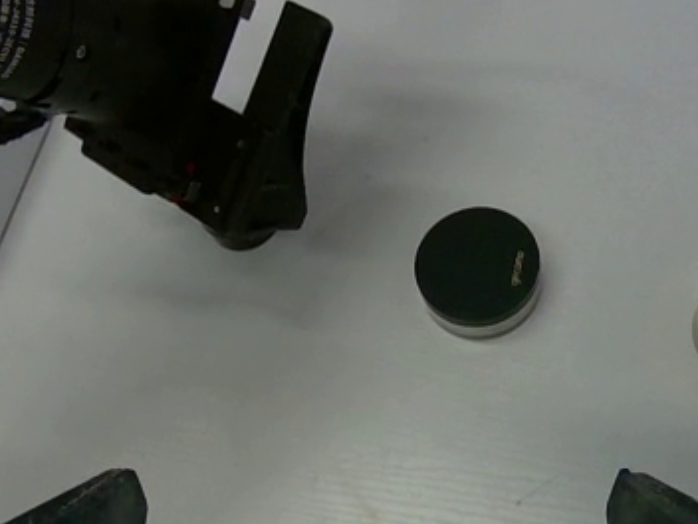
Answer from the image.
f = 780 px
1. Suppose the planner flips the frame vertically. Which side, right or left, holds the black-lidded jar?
Right.
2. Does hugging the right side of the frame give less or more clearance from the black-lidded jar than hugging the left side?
Less.
